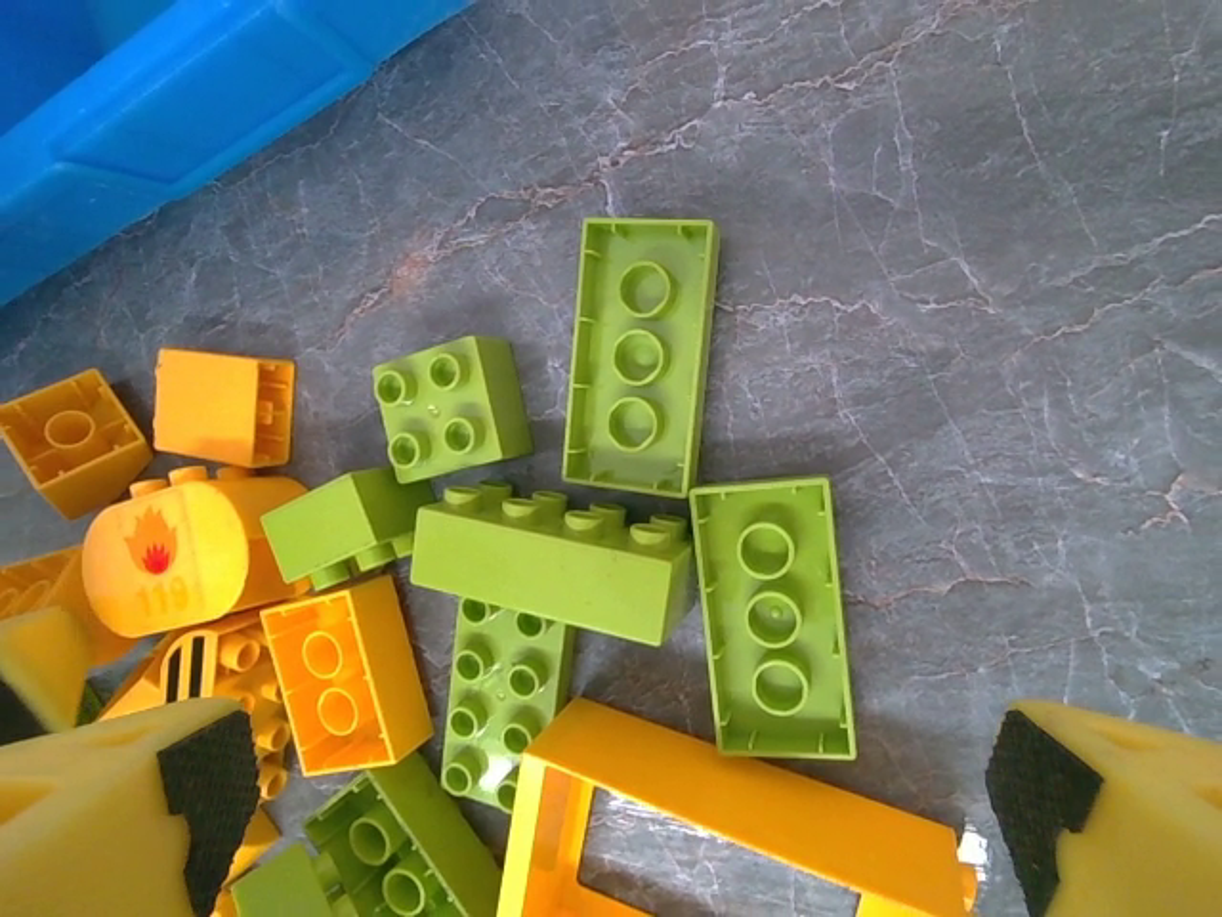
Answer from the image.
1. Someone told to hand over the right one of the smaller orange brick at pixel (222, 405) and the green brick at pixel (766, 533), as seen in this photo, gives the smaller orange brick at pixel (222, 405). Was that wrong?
yes
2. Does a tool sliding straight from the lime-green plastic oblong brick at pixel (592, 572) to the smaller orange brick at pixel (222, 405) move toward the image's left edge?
yes
